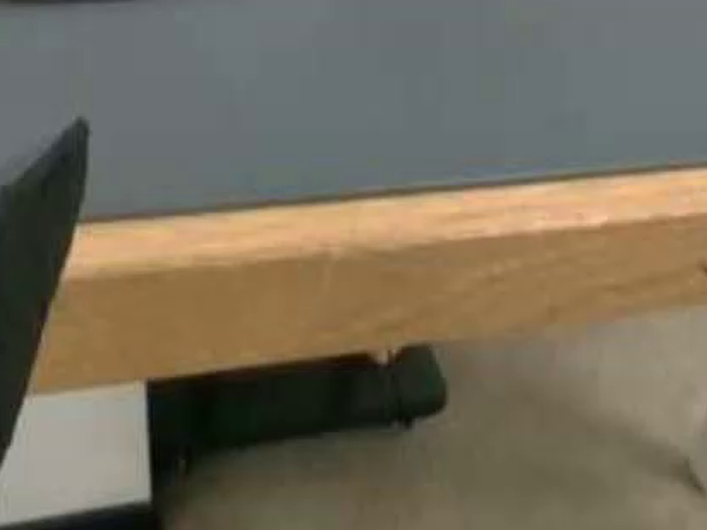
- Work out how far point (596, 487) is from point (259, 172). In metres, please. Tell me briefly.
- Close to 1.18 m.
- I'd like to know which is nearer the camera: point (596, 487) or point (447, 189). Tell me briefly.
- That would be point (447, 189).
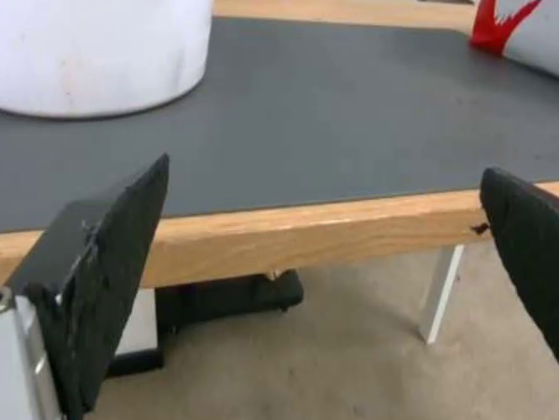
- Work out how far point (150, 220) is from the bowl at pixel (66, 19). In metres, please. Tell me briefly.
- Close to 0.18 m.
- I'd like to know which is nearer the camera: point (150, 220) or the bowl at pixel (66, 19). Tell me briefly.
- That would be point (150, 220).
